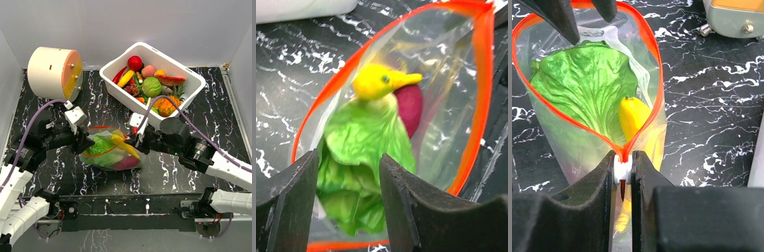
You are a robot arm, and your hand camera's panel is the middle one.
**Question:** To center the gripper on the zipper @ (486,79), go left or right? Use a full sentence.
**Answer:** The zipper @ (486,79) is positioned to the gripper's right.

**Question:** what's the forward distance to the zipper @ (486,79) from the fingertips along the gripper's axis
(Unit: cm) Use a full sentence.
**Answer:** In the gripper's forward direction, the gap from the tips to the zipper @ (486,79) measures 4.2 centimetres.

